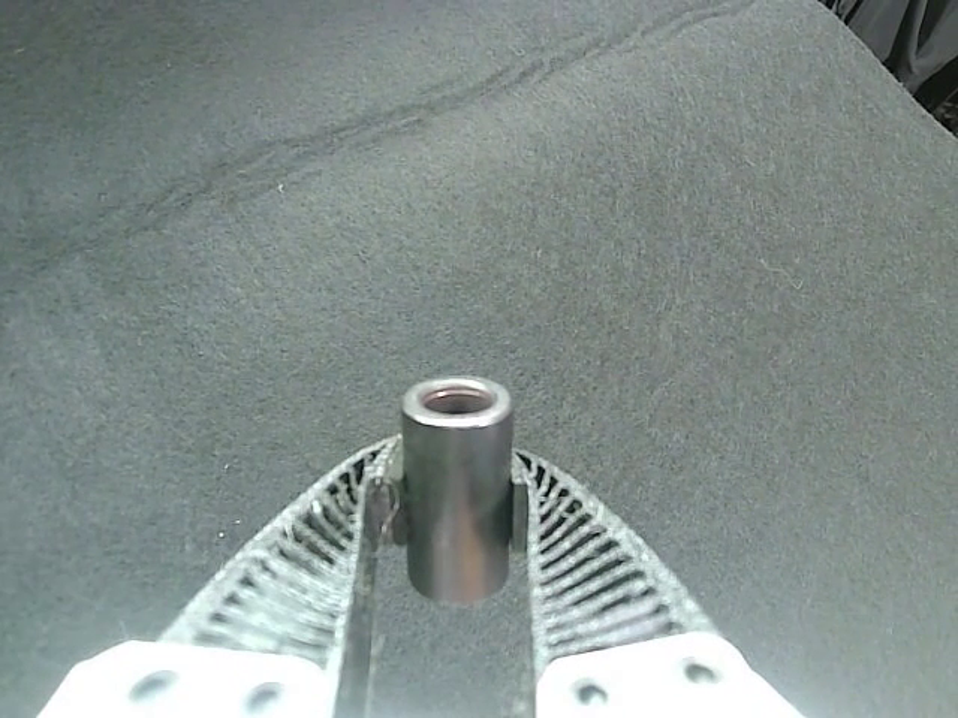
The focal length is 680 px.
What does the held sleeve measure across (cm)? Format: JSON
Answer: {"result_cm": 1.9}
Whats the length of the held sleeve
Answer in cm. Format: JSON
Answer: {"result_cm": 4.2}
